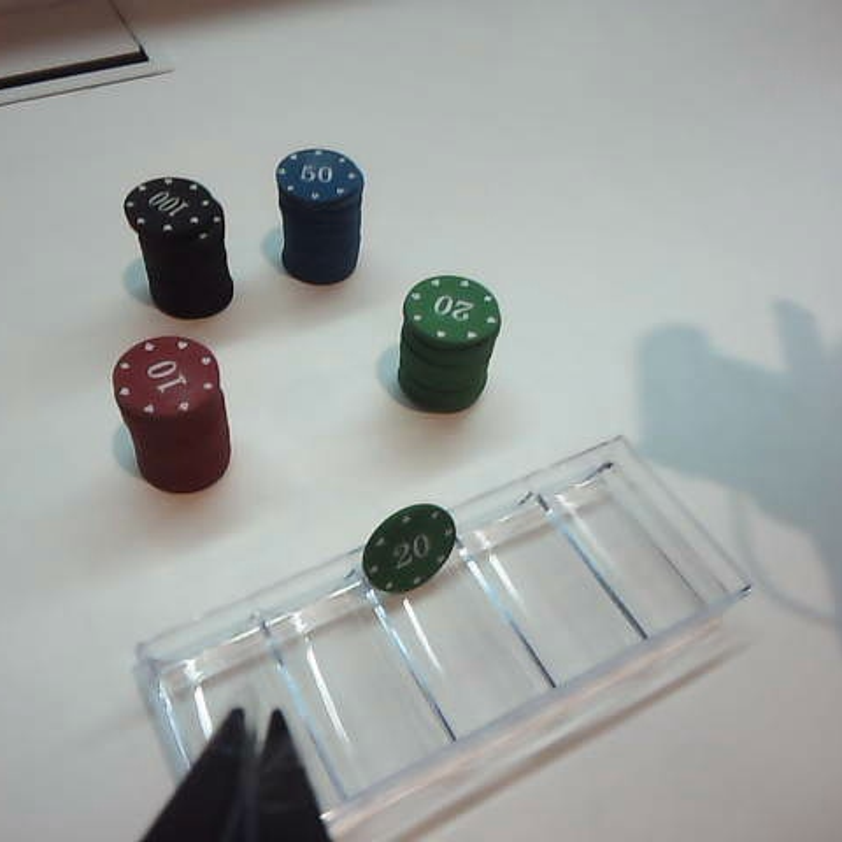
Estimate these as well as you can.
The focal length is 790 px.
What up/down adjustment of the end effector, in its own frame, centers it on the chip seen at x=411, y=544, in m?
0.098 m down
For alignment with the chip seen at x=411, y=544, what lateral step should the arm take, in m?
0.037 m to the right
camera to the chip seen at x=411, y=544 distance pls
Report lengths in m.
0.287 m
